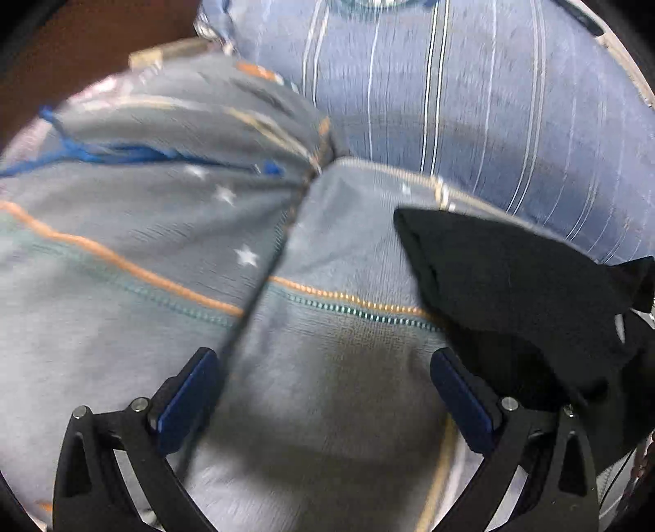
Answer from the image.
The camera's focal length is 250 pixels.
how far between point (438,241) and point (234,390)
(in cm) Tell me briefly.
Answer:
About 18.3 centimeters, straight-line.
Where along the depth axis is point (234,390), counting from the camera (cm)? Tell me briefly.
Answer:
Depth: 12.3 centimeters.
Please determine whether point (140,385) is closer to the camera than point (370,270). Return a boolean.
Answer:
True
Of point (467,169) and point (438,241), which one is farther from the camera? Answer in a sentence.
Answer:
It's point (467,169).
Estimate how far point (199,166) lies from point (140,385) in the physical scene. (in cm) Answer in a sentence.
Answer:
I get 13.6 centimeters.
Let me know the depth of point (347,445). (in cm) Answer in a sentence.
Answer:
It's about 11.2 centimeters away.
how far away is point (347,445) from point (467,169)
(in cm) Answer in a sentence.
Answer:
They're about 34.4 centimeters apart.
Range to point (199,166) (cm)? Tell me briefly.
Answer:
Estimated at 14.2 centimeters.
